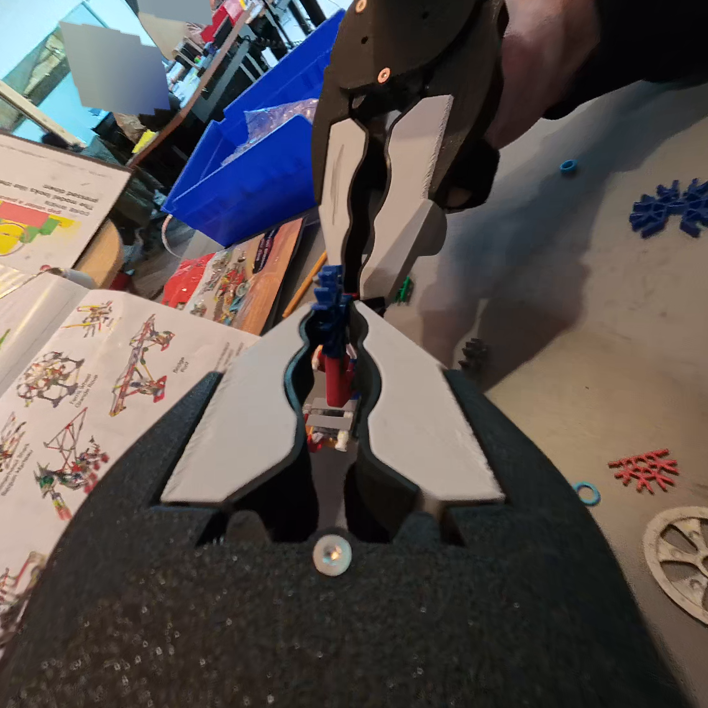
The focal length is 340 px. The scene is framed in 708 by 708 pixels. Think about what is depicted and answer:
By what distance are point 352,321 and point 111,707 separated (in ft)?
0.335

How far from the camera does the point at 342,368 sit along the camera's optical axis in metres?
0.146

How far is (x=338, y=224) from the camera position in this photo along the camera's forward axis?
0.529ft

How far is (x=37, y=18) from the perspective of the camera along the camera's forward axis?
4.373 m

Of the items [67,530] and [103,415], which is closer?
[67,530]

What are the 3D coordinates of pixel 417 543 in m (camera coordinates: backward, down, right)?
(-0.058, 0.031, 0.010)

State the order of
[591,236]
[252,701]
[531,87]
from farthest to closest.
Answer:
[591,236]
[531,87]
[252,701]

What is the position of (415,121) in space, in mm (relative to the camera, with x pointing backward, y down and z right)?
(-139, -99, 26)

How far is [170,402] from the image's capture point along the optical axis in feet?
0.590

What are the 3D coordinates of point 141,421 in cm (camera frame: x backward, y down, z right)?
(-17.5, 3.5, -11.3)

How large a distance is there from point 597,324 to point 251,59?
334.4cm

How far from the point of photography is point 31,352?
0.625ft

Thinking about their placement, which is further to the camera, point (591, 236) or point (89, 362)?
point (591, 236)

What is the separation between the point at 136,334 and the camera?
0.621ft

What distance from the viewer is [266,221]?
462 millimetres

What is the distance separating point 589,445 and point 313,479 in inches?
6.71

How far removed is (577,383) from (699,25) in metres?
0.203

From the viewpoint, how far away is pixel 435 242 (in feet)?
0.587

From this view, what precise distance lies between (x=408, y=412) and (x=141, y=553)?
2.29 inches

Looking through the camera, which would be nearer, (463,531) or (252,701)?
(252,701)

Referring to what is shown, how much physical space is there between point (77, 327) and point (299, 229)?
0.242 metres

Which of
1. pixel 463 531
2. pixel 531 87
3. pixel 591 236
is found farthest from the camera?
pixel 591 236

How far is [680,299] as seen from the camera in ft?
0.571
